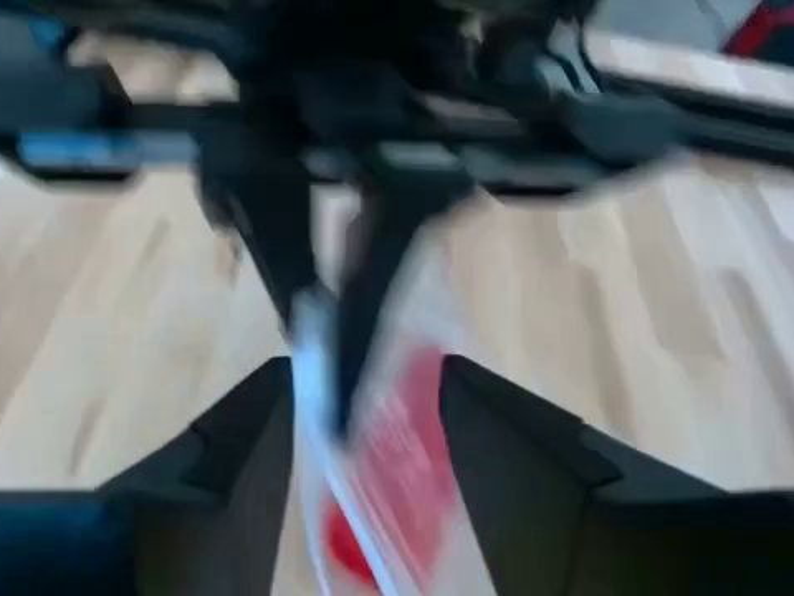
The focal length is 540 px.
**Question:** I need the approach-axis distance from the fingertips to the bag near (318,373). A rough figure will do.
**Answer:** Still 32 mm.

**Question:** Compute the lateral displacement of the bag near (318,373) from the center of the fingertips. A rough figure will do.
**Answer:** It comes to 11 mm to the left.

